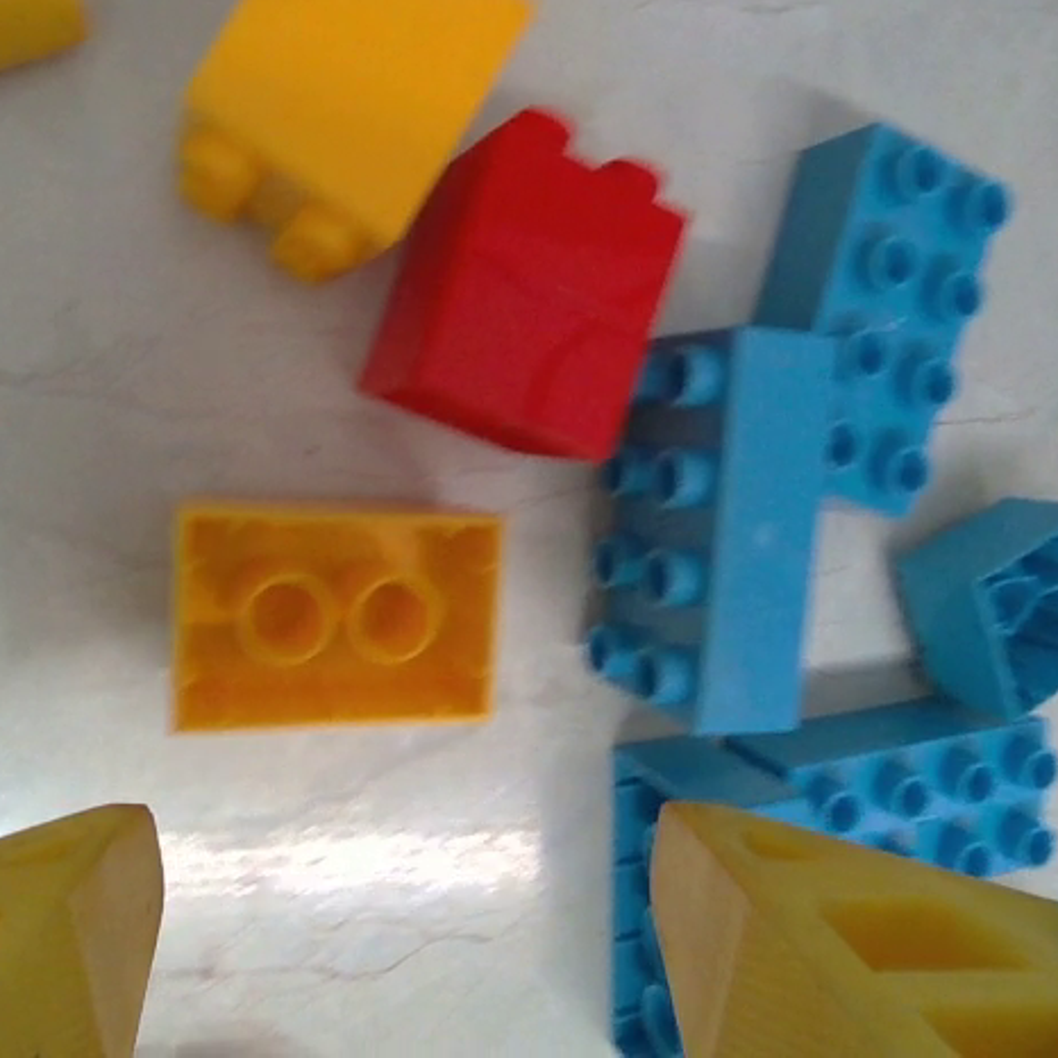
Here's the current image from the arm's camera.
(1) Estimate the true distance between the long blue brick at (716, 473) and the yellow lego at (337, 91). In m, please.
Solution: approx. 0.077 m
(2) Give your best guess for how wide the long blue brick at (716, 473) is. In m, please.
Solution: approx. 0.034 m
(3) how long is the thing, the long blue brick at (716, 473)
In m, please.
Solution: approx. 0.062 m
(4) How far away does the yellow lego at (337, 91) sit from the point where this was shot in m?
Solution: approx. 0.111 m
